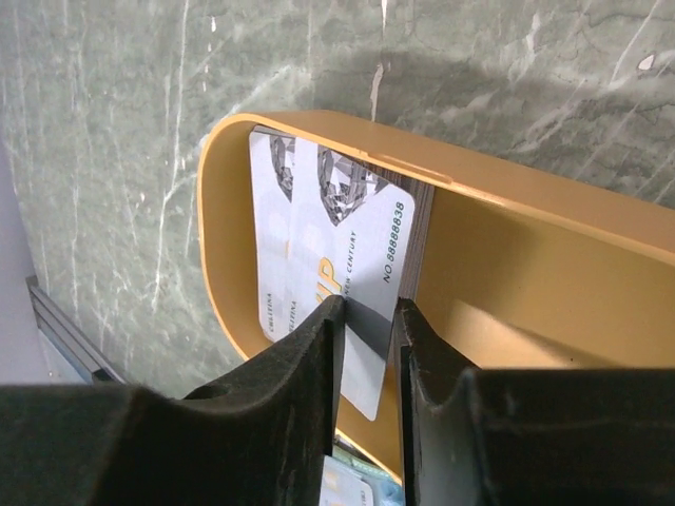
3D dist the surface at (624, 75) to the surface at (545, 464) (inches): 4.5
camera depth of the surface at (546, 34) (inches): 4.6
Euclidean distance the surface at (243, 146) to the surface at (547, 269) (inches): 4.5
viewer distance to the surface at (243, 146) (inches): 6.7
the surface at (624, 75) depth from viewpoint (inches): 4.2
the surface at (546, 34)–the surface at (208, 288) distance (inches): 6.1
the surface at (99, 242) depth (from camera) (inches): 16.1
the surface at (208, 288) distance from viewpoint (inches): 7.7
